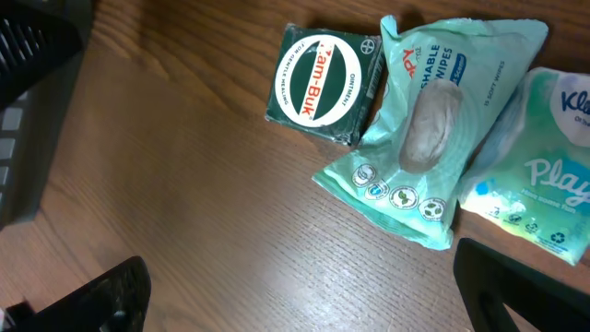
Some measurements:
| camera range to the dark green ointment box located at column 323, row 84 (mm) | 181 |
| the dark green ointment box located at column 323, row 84 est. width (mm) | 65 |
| depth to the mint-green flushable wipes pack located at column 433, row 130 (mm) | 144 |
